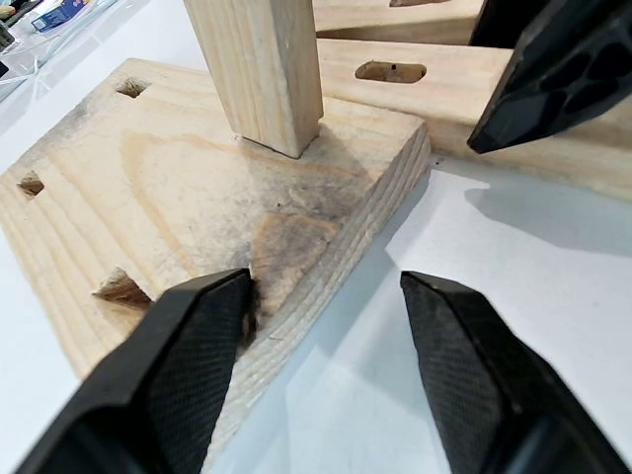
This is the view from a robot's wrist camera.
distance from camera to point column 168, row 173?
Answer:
5.1 inches.
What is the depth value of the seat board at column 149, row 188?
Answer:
5.0 inches.
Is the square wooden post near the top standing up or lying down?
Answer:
It is standing upright on the board.
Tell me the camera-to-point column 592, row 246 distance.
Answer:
3.9 inches.
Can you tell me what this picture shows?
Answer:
Black gripper fingers are close to a pale wooden board with slots cut in it and a square post standing on it, with more slotted wood behind, all on a white surface.
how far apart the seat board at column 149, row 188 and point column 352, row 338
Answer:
4.1 inches.
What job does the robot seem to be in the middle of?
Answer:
It seems to be putting together something made of wooden parts, perhaps a small stool.
